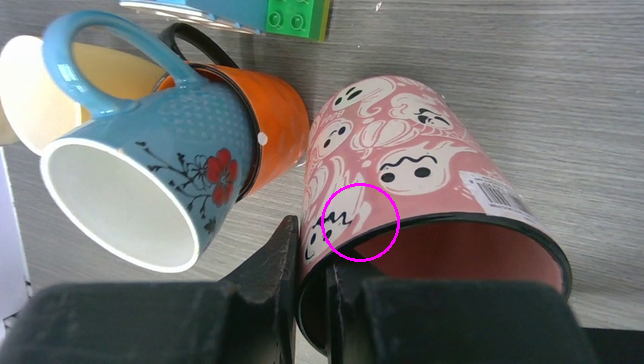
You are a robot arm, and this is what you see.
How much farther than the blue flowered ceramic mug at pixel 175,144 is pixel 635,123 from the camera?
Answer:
Roughly 0.052m
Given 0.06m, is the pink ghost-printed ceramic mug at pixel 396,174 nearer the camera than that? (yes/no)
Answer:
No
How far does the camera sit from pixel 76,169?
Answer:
Roughly 0.151m
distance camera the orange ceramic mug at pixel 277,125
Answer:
Roughly 0.204m
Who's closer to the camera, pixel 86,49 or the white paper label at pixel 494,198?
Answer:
The white paper label at pixel 494,198
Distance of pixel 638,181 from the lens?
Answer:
Roughly 0.198m
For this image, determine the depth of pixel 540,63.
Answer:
Roughly 0.199m
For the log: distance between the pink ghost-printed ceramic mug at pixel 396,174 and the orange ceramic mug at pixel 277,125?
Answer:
Roughly 0.119m
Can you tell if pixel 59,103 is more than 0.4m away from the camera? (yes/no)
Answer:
No
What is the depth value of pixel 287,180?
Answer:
Roughly 0.284m
